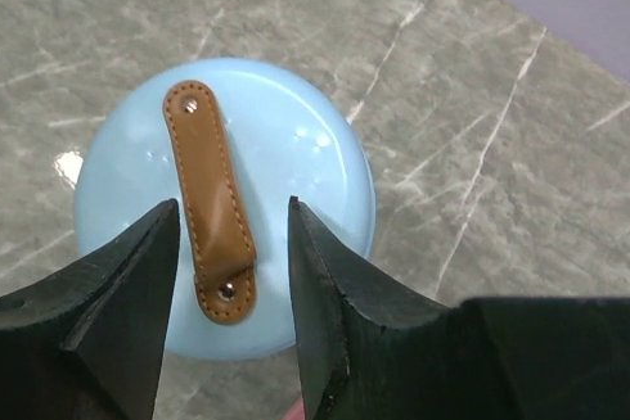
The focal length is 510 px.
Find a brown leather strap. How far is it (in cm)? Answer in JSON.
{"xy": [223, 247], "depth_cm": 15.0}
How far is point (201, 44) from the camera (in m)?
0.388
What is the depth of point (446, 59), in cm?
40.1
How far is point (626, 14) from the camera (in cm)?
37.8
